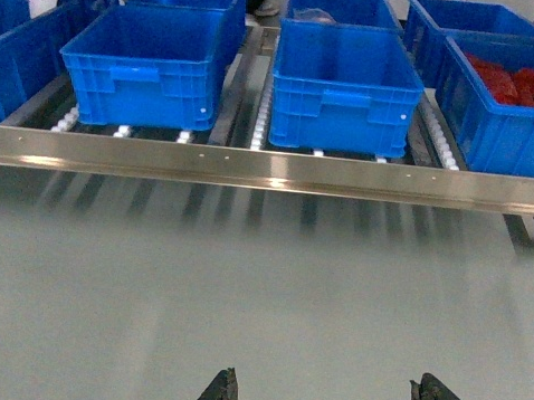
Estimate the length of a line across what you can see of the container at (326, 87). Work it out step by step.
True size ≈ 31.1 cm
Endpoints: (273, 82), (420, 96)
Size in the image = √((420 - 273)² + (96 - 82)²) = 148 px
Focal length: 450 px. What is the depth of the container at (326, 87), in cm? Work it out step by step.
Distance from the camera = focal length × true size / size in the image = 450 × 31.1 / 148 = 94.6 cm
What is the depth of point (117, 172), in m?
1.04
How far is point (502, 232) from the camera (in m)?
1.38
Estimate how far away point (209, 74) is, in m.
1.00
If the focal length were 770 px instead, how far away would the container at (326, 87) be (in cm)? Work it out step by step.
Distance from the camera = focal length × true size / size in the image = 770 × 31.1 / 148 = 161.8 cm
